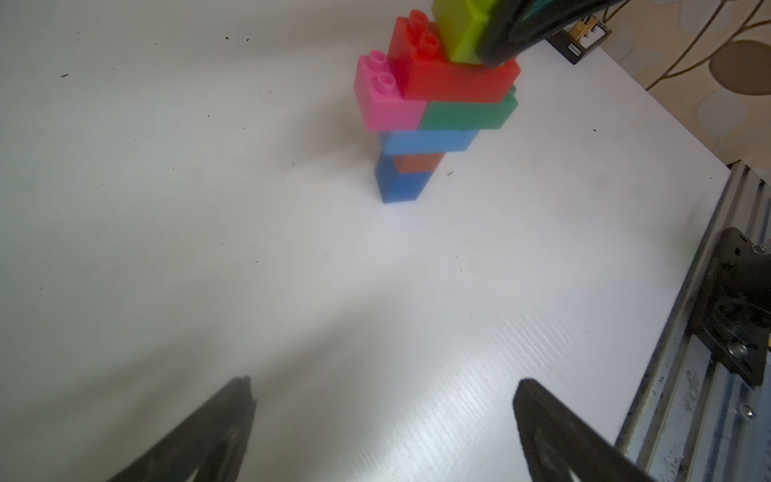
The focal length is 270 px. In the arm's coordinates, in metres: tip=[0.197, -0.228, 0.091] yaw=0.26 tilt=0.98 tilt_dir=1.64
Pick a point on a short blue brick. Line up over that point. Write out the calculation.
Short blue brick: pixel (400, 141)
Going straight down, the gripper lands at: (349, 391)
Gap right in the picture ≈ 0.011 m
Gap up in the picture ≈ 0.124 m
Picture right, in the arm's axes = (cos(yaw), sin(yaw)) = (cos(0.26), sin(0.26)) = (0.966, 0.257)
Picture up, in the arm's axes = (-sin(yaw), cos(yaw)) = (-0.257, 0.966)
Move = gap right * picture right + gap up * picture up = 0.011 * (0.966, 0.257) + 0.124 * (-0.257, 0.966) = (-0.021, 0.123) m
Goal = tip + move = (0.197, -0.228) + (-0.021, 0.123) = (0.176, -0.105) m
Length of the move = sqrt((-0.021)^2 + 0.123^2) = 0.125 m
Lined up to begin with (within 0.02 m)? 0.125 >= 0.02, so no
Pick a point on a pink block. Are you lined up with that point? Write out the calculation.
Pink block: pixel (389, 113)
Going straight down, the gripper lands at: (349, 391)
Gap right in the picture ≈ -0.001 m
Gap up in the picture ≈ 0.121 m
Picture right, in the arm's axes = (cos(yaw), sin(yaw)) = (cos(0.26), sin(0.26)) = (0.966, 0.257)
Picture up, in the arm's axes = (-sin(yaw), cos(yaw)) = (-0.257, 0.966)
Move = gap right * picture right + gap up * picture up = -0.001 * (0.966, 0.257) + 0.121 * (-0.257, 0.966) = (-0.032, 0.117) m
Goal = tip + move = (0.197, -0.228) + (-0.032, 0.117) = (0.165, -0.111) m
Length of the move = sqrt((-0.032)^2 + 0.117^2) = 0.121 m
Lined up (within 0.02 m)? 0.121 >= 0.02, so no
